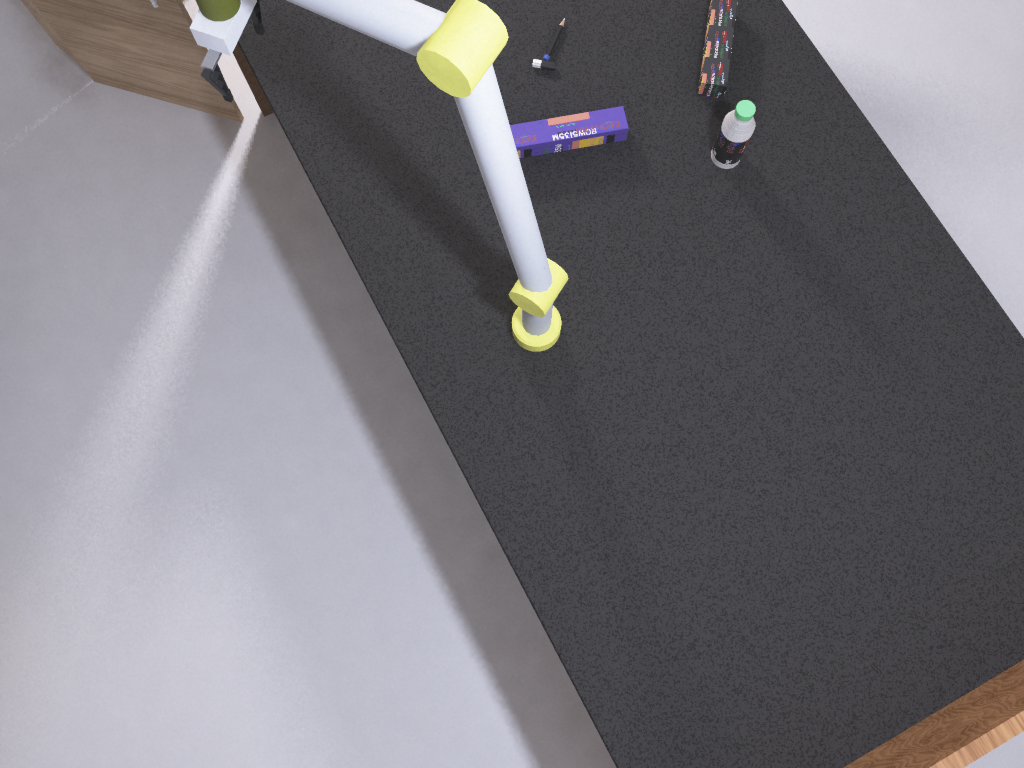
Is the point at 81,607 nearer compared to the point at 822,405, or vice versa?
the point at 822,405

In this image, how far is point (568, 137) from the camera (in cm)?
153.7

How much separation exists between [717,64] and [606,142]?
231mm

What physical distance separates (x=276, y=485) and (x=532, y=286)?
1.124m

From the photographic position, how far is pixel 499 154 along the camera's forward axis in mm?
978

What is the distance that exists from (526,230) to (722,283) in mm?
503

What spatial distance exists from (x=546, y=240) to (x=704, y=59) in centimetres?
42.0

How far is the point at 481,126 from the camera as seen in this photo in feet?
3.053

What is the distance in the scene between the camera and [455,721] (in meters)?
2.010

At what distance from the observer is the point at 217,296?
7.462 feet

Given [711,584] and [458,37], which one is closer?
[458,37]

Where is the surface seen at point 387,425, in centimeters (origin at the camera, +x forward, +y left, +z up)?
(218.5, 29.5, -9.8)

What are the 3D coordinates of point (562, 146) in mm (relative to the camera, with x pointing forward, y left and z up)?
(1559, -85, 402)

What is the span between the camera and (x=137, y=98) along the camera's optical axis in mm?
2422

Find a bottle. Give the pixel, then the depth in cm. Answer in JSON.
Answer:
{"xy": [734, 135], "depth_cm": 146.5}

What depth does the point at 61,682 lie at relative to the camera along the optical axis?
2.038 metres

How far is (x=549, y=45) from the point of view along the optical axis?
162.0cm

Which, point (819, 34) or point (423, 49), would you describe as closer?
point (423, 49)
